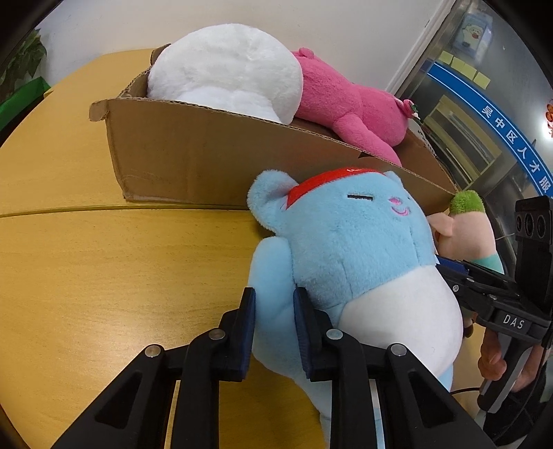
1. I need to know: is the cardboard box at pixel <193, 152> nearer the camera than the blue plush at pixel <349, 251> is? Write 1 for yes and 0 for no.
0
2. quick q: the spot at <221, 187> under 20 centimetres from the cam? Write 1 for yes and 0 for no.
1
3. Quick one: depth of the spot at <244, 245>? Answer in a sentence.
From the viewpoint of this photo, the spot at <244, 245> is 18.5 centimetres away.
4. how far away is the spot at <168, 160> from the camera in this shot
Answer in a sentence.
The camera sees the spot at <168, 160> at a depth of 13.5 centimetres.
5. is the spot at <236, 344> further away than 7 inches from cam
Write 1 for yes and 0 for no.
0
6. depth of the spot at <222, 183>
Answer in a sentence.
Looking through the camera, the spot at <222, 183> is about 16.7 centimetres away.
